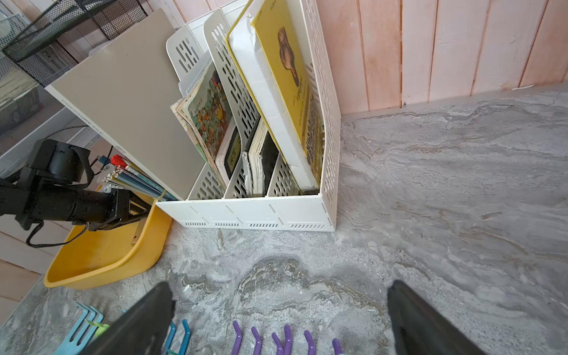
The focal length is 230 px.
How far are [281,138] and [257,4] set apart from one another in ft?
0.496

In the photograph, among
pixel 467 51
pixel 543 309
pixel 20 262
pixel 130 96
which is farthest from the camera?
pixel 20 262

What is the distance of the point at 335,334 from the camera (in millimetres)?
289

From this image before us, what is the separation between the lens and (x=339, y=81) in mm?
484

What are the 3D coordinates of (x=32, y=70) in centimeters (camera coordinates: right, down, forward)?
(-63.2, -25.1, 54.5)

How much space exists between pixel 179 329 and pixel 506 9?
0.677 m

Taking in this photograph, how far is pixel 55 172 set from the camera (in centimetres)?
34.8

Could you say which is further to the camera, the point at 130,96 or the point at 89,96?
the point at 130,96

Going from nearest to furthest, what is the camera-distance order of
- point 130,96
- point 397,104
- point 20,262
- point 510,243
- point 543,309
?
point 543,309
point 510,243
point 130,96
point 397,104
point 20,262

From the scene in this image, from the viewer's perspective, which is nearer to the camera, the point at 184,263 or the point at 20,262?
the point at 184,263

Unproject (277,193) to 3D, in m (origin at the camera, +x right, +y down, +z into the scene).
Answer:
(-0.011, 0.024, 0.372)

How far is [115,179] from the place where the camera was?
1.162 ft

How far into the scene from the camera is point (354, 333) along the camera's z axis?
0.282 m

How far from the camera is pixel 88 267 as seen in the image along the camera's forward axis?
0.521 metres

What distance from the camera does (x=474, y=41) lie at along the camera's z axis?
362 millimetres

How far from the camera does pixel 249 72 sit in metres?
0.250

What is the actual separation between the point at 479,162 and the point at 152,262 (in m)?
0.605

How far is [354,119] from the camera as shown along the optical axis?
1.656 feet

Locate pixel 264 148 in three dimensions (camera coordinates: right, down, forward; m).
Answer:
(-0.030, -0.041, 0.330)

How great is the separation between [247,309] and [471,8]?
54.5cm

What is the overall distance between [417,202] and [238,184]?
11.61 inches

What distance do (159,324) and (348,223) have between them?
31.8 cm

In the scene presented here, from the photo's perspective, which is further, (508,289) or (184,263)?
(184,263)
